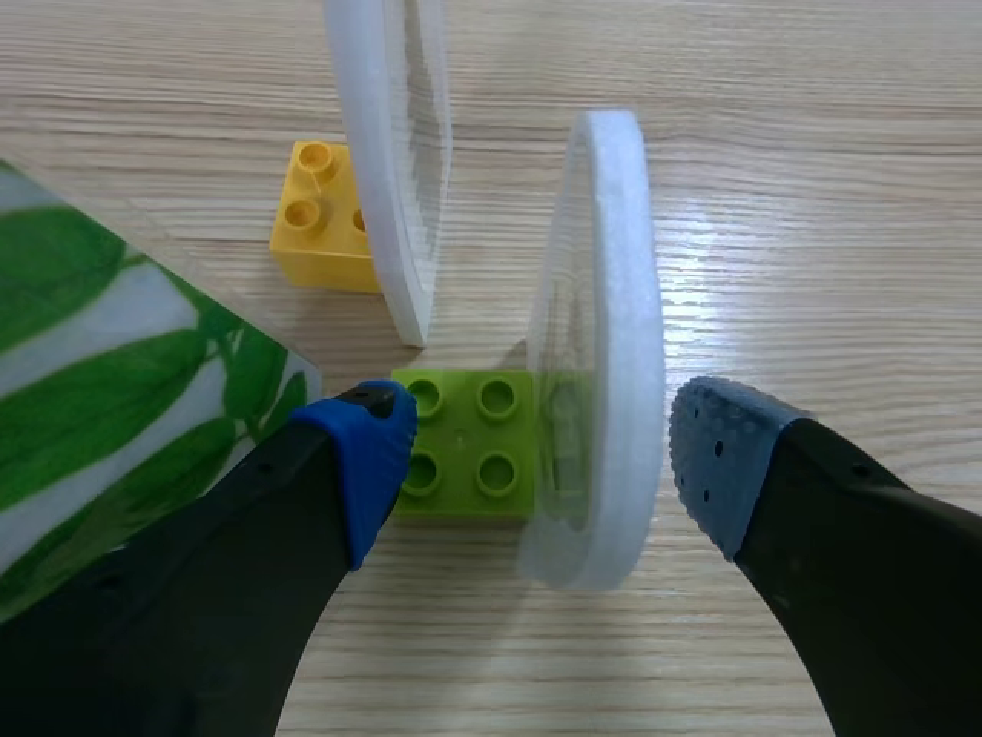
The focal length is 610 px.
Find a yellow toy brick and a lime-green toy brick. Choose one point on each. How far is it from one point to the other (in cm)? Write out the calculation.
Yellow toy brick: at (315, 215), depth ≈ 13.9 cm
Lime-green toy brick: at (462, 446), depth ≈ 13.5 cm
Difference across the image ≈ 6.3 cm
Depth difference = 13.9 - 13.5 = 0.4 cm
Total distance = √(difference across the image² + depth difference²) = √(6.3² + 0.4²) = 6.3 cm
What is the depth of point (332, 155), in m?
0.14
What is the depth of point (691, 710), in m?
0.14
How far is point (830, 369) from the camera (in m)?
0.16
